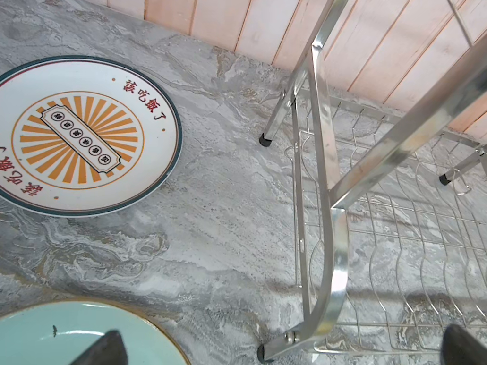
the lettered plate at (72, 126) left-right relation to gripper: Left
jaw tips to the rack at (372, 215) forward along the tool axis: 28.8 cm
the rack at (372, 215) sideways correction: Right: 12.4 cm
